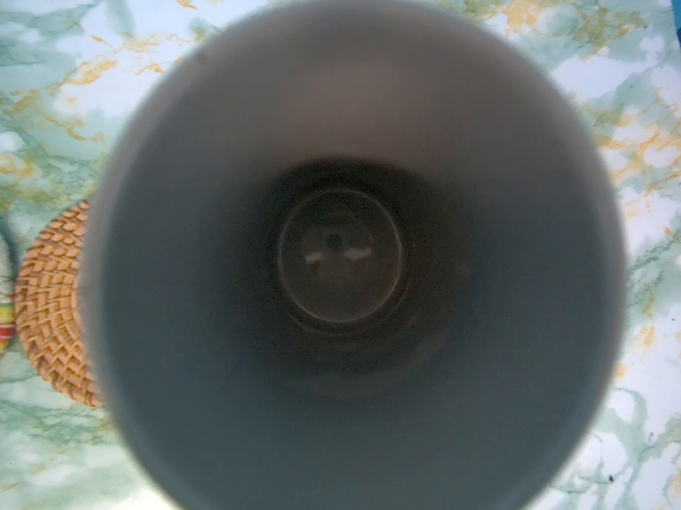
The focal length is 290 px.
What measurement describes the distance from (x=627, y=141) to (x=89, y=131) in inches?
13.60

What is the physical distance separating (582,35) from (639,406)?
24.4 centimetres

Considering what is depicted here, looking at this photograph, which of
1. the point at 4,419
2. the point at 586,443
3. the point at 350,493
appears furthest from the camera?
the point at 586,443

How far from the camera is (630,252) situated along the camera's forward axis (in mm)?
195

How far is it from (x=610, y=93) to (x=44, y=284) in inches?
14.51

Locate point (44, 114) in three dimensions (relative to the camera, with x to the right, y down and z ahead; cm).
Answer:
(-16.2, -7.2, 15.5)

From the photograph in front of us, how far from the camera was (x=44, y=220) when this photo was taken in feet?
0.504

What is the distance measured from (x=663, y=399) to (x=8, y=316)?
0.393m

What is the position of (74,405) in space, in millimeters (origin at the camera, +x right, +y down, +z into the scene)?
(-139, 74, 152)

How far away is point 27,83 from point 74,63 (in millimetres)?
26

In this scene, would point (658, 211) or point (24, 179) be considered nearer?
point (24, 179)

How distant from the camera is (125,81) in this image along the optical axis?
16.0 cm

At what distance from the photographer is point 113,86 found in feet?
0.524

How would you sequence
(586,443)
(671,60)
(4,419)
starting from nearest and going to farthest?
(4,419) < (586,443) < (671,60)

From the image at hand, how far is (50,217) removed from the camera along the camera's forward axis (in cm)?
15.4

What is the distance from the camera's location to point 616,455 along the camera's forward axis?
0.188m

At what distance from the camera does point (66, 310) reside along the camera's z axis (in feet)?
0.485

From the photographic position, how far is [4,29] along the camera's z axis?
6.07 inches

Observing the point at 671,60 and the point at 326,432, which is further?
the point at 671,60

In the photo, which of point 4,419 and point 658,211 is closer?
point 4,419

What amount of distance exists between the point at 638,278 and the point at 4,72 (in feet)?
1.324

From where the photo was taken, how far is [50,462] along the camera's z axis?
150 mm

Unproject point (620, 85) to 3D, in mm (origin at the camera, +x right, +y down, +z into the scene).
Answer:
(201, -115, 199)
